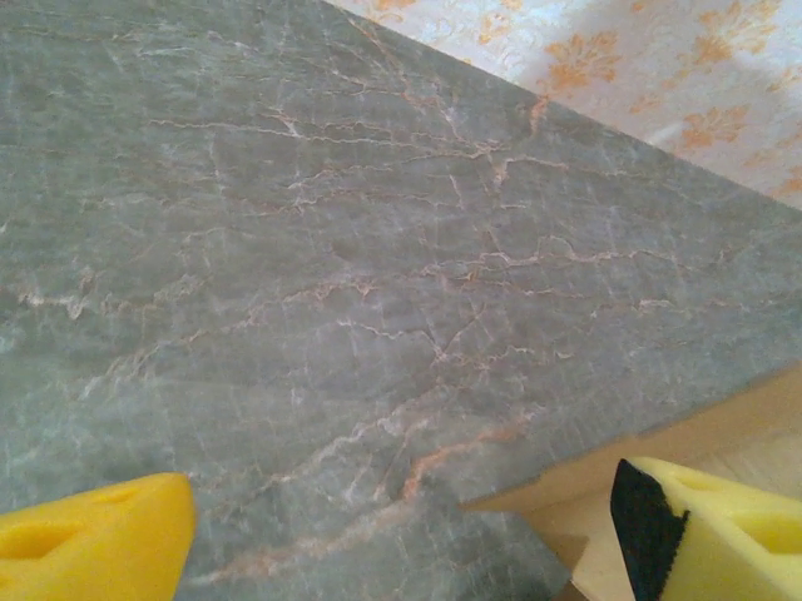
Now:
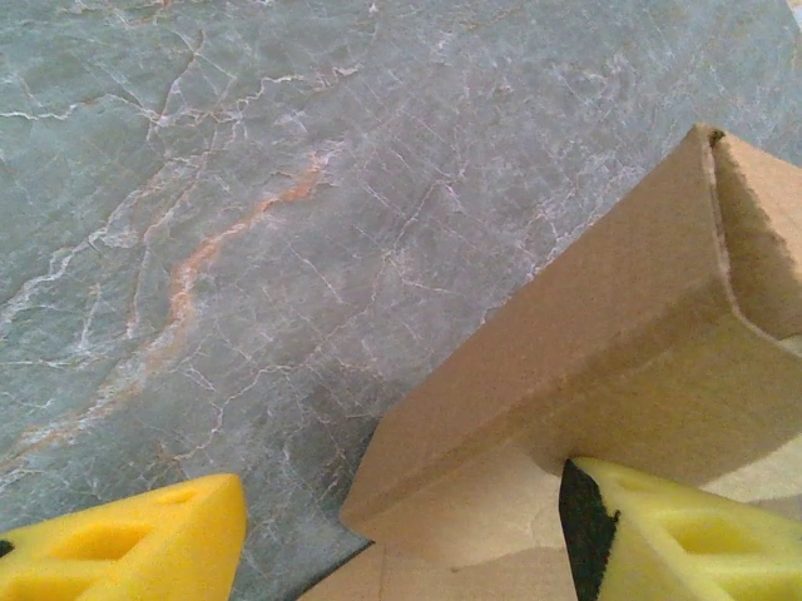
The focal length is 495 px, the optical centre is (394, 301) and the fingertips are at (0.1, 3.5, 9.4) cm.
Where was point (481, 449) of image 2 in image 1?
out of view
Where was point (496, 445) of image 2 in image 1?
out of view
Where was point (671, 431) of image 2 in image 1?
out of view
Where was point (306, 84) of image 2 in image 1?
[534, 357]
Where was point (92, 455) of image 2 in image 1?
[326, 572]
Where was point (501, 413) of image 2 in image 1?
out of view
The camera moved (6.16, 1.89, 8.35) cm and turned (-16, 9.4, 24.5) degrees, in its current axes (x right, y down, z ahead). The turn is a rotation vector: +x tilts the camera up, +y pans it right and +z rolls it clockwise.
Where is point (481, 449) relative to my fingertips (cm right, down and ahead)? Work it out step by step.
In image 1: out of view, so can't triangulate
Depth ≈ 9.8 cm
Right of the camera = (x - centre x) × depth / focal length = (481 - 394) × 9.8 / 495 = 1.7 cm
Down from the camera = (y - centre y) × depth / focal length = (449 - 301) × 9.8 / 495 = 2.9 cm
From the fingertips = (right, down, depth) - fingertips = (1.7, 2.9, 9.8) - (0.1, 3.5, 9.4) = (1.6, -0.6, 0.4) cm
Would the fingertips close on that exact spot? maybe
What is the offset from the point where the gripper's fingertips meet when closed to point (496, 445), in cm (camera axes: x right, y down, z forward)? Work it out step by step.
In image 1: out of view, so can't triangulate
Depth ≈ 9.6 cm
Right of the camera = (x - centre x) × depth / focal length = (496 - 394) × 9.6 / 495 = 2.0 cm
Down from the camera = (y - centre y) × depth / focal length = (445 - 301) × 9.6 / 495 = 2.8 cm
From the fingertips = (right, down, depth) - fingertips = (2.0, 2.8, 9.6) - (0.1, 3.5, 9.4) = (1.9, -0.7, 0.2) cm
Would the fingertips close on that exact spot? maybe
